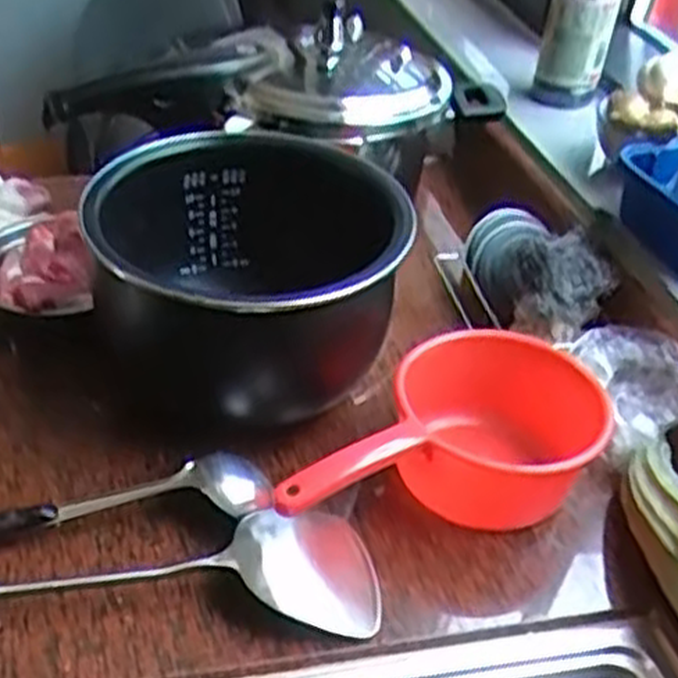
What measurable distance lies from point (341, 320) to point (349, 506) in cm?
19.9

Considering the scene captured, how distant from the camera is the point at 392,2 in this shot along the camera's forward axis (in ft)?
4.451

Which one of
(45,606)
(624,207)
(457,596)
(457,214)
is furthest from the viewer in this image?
(457,214)

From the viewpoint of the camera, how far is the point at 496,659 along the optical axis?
1.860 feet

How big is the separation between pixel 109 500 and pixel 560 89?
655 mm

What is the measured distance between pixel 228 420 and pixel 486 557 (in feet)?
0.645

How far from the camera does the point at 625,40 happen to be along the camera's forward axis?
1093mm

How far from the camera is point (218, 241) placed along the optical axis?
2.518 feet

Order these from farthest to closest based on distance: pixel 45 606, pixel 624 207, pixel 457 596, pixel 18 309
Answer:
1. pixel 624 207
2. pixel 18 309
3. pixel 457 596
4. pixel 45 606

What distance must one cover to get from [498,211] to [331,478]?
0.351 metres

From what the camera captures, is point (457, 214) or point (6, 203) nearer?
point (6, 203)

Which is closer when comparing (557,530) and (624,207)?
(557,530)

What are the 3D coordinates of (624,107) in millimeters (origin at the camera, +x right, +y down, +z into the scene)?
(236, -191, 821)

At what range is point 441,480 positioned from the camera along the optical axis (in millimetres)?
618

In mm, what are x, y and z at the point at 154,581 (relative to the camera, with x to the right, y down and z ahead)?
(-114, 151, 548)

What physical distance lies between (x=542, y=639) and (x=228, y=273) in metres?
0.393

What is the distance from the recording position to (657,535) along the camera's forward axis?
587 millimetres

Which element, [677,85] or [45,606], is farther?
[677,85]

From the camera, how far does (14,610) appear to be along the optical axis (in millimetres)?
523

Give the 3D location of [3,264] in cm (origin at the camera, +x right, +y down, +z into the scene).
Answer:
(-28.9, -6.5, 76.9)

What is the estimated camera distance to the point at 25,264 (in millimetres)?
757

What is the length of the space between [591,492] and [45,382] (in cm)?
43.8

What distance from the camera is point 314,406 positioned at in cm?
65.8
